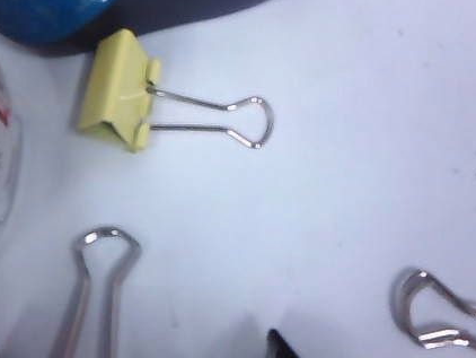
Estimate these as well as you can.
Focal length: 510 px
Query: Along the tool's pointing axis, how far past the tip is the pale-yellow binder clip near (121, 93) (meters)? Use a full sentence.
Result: Ignoring sideways offset, the pale-yellow binder clip near (121, 93) is ahead of the fingertips along the gripper's pointing direction by 0.049 m.
